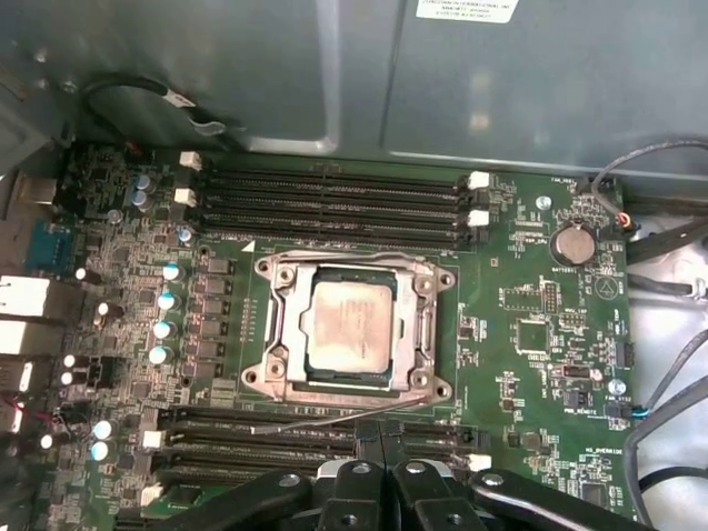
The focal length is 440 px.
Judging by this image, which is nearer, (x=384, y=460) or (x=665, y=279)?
(x=384, y=460)

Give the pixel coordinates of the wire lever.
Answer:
(332, 420)

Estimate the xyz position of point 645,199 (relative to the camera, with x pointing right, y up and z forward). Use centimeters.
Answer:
(16.9, 3.8, 25.6)

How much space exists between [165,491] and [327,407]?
0.263ft

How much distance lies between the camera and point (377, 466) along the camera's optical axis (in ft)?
0.367

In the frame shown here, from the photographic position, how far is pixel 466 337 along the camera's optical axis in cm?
22.2

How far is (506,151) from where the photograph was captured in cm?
22.6

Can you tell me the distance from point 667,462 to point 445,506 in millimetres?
198

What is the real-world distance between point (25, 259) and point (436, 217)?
0.206m

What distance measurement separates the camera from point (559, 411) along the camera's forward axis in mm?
215

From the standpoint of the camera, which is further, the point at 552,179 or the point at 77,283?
the point at 552,179

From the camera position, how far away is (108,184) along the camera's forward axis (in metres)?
0.235

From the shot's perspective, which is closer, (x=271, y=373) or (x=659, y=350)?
(x=271, y=373)

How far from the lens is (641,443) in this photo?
0.733 ft

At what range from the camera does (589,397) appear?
0.712ft

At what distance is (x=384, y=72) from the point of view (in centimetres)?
17.2

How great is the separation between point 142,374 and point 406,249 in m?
0.146

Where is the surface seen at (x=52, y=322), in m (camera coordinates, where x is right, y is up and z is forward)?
(-0.144, -0.027, 0.207)
